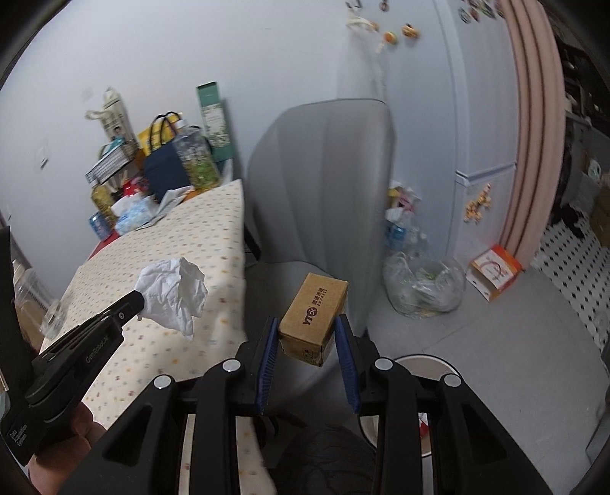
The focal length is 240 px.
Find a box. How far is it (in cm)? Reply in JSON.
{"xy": [305, 327], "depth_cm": 12.1}
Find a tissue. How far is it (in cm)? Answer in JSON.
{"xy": [172, 288], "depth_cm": 19.9}
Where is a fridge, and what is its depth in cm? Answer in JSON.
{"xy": [452, 91], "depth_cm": 49.3}
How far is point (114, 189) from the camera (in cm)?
73.6
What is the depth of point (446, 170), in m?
0.73
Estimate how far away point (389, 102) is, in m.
0.82
